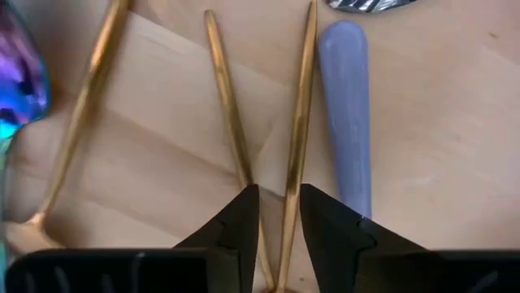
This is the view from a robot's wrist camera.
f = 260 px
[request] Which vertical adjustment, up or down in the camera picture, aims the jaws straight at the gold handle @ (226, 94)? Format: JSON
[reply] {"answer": "up"}
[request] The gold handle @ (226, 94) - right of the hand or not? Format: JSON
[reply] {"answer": false}
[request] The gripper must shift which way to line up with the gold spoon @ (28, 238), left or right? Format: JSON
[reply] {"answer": "left"}
